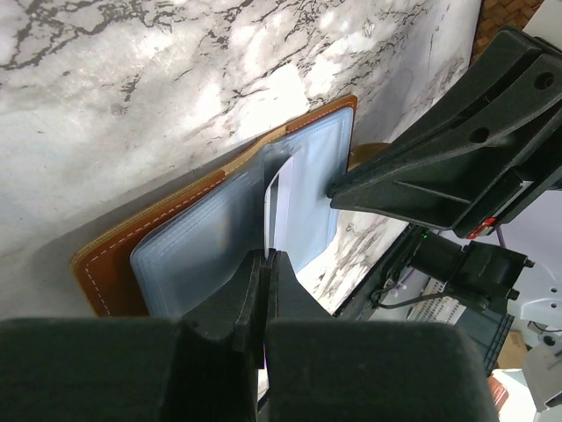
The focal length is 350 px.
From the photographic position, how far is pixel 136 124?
10.0cm

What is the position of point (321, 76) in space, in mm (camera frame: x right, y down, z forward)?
(18, -65, 160)

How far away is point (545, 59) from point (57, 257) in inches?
8.18

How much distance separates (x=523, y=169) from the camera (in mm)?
182

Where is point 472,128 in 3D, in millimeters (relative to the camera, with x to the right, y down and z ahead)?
(94, -43, 171)

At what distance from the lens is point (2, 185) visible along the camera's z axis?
8.0 cm

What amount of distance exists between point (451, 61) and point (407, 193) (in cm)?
17.6

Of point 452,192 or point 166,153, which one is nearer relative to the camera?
point 166,153

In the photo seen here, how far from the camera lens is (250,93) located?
130mm

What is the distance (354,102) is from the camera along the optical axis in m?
0.19

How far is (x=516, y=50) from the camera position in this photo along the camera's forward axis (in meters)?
0.17

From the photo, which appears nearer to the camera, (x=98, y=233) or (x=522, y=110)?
(x=98, y=233)

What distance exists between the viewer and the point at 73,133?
0.09 metres

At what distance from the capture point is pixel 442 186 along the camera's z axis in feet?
0.65

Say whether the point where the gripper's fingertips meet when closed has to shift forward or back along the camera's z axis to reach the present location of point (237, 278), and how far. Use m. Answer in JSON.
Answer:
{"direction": "back", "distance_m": 0.043}

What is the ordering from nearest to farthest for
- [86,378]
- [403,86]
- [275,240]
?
[86,378], [275,240], [403,86]

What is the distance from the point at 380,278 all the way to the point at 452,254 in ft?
0.37

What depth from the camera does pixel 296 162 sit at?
163 mm

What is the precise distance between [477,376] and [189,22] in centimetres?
10.7

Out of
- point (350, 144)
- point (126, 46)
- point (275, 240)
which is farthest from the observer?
point (350, 144)

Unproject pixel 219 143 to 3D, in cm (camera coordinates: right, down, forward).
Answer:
(-2.4, -2.7, 12.9)

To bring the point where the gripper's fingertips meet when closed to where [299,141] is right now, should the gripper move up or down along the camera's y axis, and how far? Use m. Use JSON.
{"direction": "up", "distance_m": 0.053}

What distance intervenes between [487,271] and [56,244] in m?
0.48

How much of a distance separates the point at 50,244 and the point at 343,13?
146 millimetres

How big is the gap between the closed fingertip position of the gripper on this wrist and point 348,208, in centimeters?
7.0

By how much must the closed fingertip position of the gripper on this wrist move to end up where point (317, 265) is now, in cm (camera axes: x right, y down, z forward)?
(3.2, 2.0, 11.6)

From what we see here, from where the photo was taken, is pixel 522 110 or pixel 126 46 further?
pixel 522 110
